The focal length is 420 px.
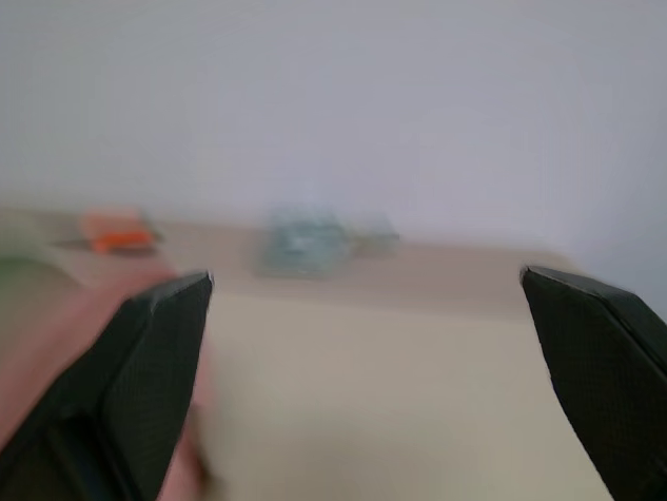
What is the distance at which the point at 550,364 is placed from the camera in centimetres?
9.0

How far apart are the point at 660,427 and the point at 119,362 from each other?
0.079 metres

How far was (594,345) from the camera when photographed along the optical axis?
74mm

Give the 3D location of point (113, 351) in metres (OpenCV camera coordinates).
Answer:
(-0.033, 0.015, 0.062)

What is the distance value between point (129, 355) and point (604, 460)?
0.082 m

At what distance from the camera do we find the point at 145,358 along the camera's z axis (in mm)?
66

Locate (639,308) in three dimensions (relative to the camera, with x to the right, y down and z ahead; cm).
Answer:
(5.2, 1.0, 7.1)

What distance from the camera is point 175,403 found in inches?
3.04

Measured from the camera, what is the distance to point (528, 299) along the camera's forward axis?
0.099 m

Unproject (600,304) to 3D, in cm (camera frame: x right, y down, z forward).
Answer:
(4.6, 0.9, 7.2)

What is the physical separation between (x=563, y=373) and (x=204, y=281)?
8.0 centimetres

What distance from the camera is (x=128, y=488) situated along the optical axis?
6.2 centimetres

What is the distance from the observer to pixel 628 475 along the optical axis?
0.068m

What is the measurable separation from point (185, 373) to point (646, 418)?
8.0 cm

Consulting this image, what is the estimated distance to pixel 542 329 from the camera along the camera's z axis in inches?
3.67

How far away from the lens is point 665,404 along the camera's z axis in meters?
0.059

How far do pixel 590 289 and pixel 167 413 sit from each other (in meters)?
0.080
